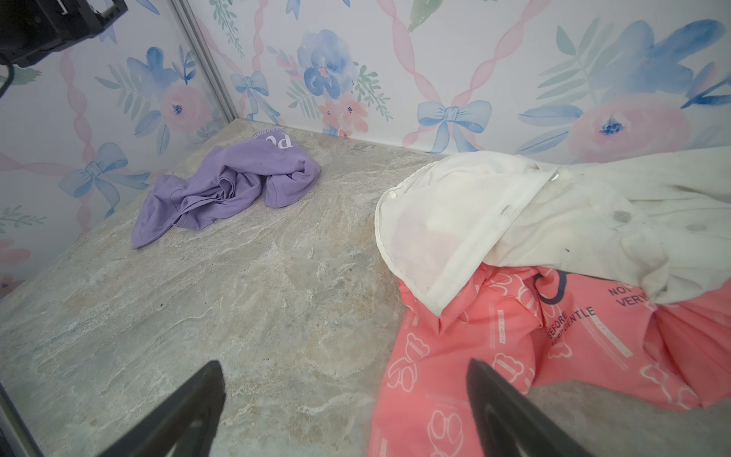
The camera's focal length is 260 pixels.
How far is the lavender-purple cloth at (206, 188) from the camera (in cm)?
56.3
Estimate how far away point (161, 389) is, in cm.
34.7
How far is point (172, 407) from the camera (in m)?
0.070
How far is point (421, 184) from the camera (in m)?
0.392
